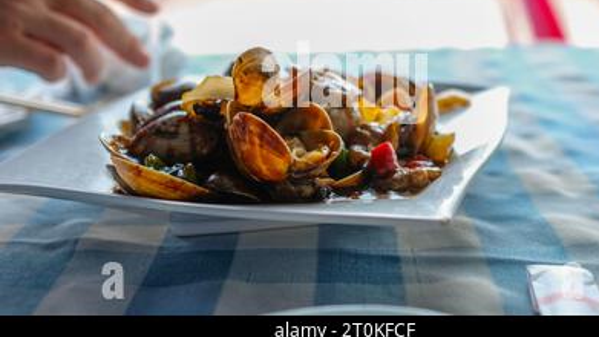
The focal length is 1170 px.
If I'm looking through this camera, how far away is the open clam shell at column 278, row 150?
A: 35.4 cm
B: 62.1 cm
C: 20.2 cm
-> B
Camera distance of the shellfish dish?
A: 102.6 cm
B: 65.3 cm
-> B
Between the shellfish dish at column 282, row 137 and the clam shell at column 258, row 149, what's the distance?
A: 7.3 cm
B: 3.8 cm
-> B
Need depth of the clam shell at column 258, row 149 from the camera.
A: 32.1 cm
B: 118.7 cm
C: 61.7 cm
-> C
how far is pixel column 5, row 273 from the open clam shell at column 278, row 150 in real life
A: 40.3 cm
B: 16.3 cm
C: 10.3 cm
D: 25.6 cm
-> B
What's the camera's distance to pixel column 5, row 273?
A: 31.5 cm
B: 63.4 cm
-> B
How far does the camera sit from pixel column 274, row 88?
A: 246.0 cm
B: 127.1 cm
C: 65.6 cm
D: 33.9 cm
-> C
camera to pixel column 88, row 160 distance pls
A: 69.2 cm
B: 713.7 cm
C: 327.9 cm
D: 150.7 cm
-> A
